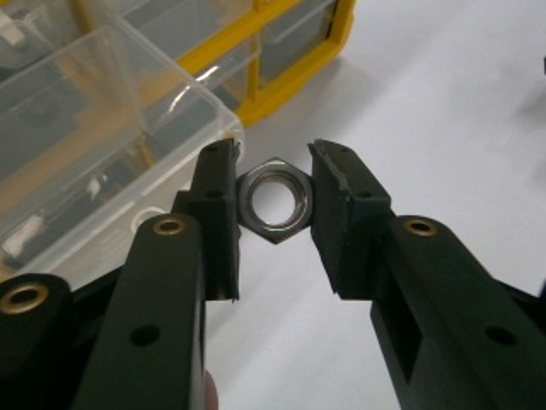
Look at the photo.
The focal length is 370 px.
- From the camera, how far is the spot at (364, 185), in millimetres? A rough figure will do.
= 90
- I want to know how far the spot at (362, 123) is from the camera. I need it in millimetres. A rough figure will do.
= 384
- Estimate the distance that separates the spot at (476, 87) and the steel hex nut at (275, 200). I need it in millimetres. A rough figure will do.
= 269
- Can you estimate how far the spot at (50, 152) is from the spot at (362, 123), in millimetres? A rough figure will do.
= 287
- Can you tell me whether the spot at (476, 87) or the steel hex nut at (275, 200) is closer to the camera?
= steel hex nut at (275, 200)
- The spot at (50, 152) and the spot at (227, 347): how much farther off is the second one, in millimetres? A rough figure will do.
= 69
